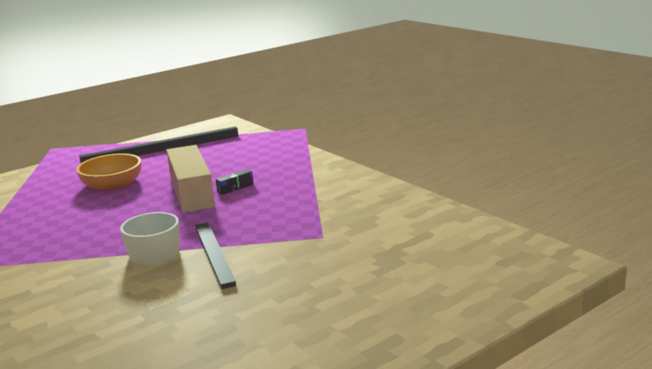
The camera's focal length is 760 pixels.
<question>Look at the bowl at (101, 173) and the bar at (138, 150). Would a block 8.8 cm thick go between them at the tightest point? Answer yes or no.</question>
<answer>No.</answer>
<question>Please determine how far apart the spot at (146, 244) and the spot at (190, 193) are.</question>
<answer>About 14.5 cm.</answer>
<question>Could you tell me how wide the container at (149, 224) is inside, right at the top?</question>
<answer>About 5.9 cm.</answer>
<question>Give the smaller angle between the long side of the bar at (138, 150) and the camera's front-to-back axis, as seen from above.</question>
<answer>About 67 degrees.</answer>
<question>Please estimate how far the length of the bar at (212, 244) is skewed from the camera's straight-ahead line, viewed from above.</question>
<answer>About 17 degrees.</answer>
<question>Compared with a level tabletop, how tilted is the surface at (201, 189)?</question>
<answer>About 90 degrees.</answer>
